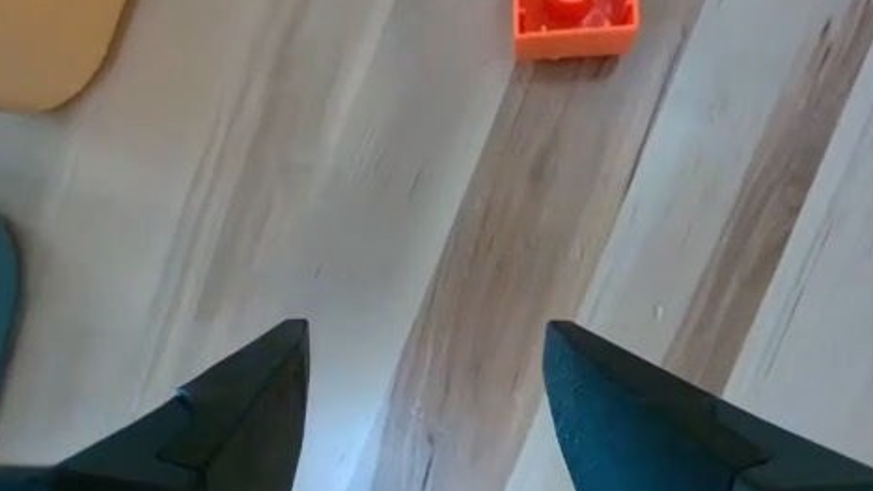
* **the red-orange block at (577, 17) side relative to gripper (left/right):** right
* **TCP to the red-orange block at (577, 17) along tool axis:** 8 centimeters
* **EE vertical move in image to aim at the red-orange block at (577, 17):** up
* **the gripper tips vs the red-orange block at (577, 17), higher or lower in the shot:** lower
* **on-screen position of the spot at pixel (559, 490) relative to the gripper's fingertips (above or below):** below
